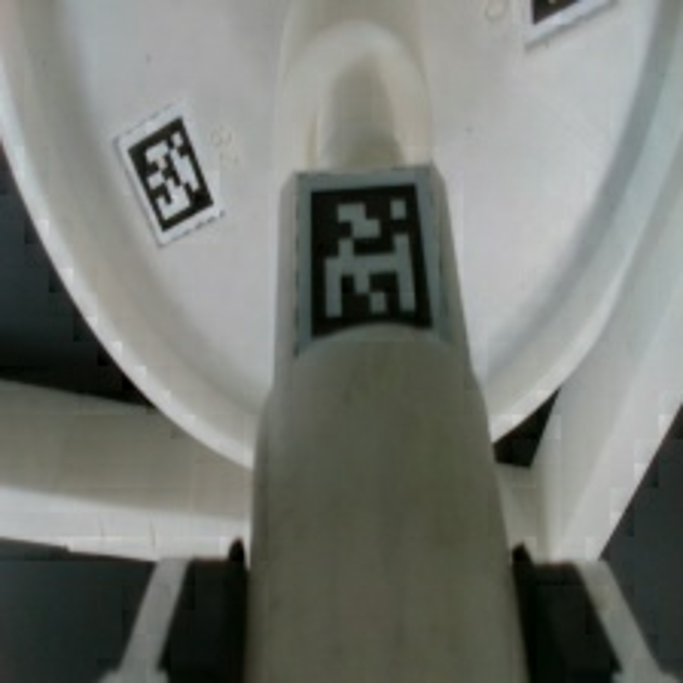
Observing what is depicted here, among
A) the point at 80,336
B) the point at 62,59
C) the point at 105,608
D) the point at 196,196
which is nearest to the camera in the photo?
the point at 62,59

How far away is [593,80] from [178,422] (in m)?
0.16

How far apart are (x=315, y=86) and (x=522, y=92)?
6.9 cm

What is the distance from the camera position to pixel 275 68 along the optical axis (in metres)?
0.14

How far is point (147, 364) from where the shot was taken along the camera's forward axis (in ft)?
0.58

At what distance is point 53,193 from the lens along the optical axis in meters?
0.15

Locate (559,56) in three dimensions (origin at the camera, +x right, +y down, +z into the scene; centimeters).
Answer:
(6.4, -4.7, 14.4)

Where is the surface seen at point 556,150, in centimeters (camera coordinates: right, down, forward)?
(6.8, -3.4, 15.7)

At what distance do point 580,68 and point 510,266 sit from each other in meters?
0.04

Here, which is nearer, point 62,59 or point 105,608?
point 62,59

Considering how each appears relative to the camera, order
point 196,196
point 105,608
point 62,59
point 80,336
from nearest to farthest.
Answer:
1. point 62,59
2. point 196,196
3. point 80,336
4. point 105,608

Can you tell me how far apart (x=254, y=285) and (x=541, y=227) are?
0.10 m

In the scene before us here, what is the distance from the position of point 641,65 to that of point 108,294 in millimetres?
176

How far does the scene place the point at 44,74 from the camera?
0.466ft

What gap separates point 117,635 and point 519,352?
0.24 m

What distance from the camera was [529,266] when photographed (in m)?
0.18

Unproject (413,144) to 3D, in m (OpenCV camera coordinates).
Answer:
(0.015, -0.025, 0.110)

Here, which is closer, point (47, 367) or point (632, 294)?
point (632, 294)

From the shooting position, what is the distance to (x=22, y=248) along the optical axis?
17.3 centimetres

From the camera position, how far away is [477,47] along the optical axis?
5.64 inches

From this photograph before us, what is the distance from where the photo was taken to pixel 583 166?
15.9 centimetres

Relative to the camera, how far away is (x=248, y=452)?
0.650 feet

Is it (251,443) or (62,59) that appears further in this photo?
(251,443)
